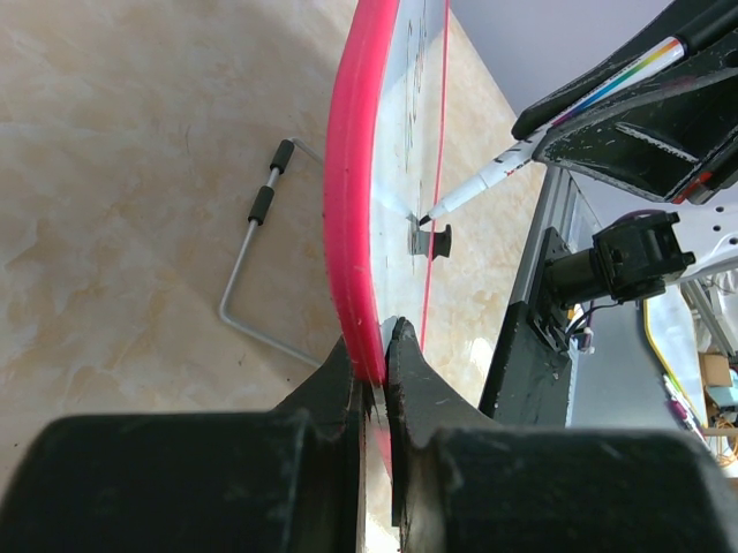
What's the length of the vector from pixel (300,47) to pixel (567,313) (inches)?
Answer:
Approximately 17.3 in.
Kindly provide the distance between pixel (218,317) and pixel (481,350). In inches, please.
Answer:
Roughly 10.5 in.
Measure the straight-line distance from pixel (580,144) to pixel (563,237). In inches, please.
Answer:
roughly 20.4 in
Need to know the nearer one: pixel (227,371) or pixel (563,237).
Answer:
Pixel (227,371) is nearer the lens.
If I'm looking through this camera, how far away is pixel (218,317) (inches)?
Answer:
9.7 in from the camera.
